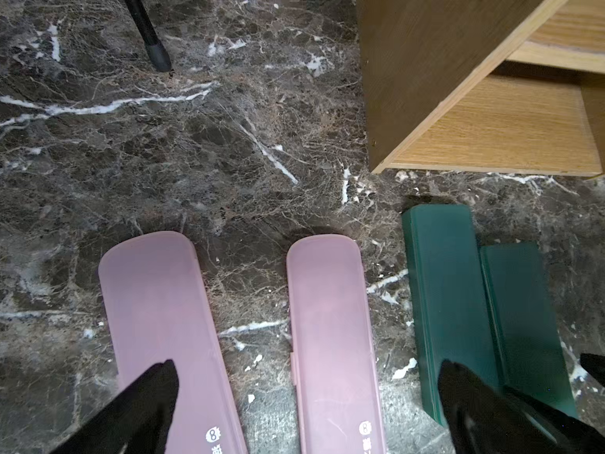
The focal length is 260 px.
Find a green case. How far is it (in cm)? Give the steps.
Position in the image: (450, 307)
Edge pixels: (413, 317), (487, 309)
Size in pixels = sqrt((487 - 413)**2 + (317 - 309)**2) = 74 px
Physical size ~ 7.2 cm
Distance = focal length * physical size / size in pixels = 260 * 7.2 / 74 = 25.3 cm
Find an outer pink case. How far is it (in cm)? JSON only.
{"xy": [161, 327], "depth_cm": 21.5}
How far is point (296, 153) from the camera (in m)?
0.286
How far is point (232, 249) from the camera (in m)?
0.255
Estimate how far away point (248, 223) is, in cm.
26.2
